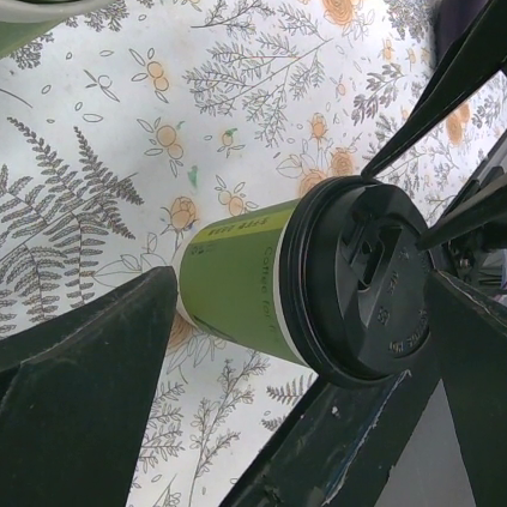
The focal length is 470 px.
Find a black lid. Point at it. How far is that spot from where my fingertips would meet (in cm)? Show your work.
Where the fingertips would meet: at (300, 280), depth ≈ 14.9 cm
Black lid: at (355, 228), depth ≈ 17.7 cm
Forward = object depth - fingertip depth = 17.7 - 14.9 = 2.8 cm
Right of the fingertips ≈ 2.0 cm
Down from the fingertips ≈ -1.6 cm
Total distance = sqrt(forward^2 + right^2 + down^2) = sqrt(2.8^2 + 2.0^2 + (-1.6)^2) = 3.8 cm
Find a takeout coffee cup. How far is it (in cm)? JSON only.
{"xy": [312, 279], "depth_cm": 17.1}
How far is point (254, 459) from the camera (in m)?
0.30
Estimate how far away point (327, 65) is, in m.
0.37
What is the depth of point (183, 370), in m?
0.26
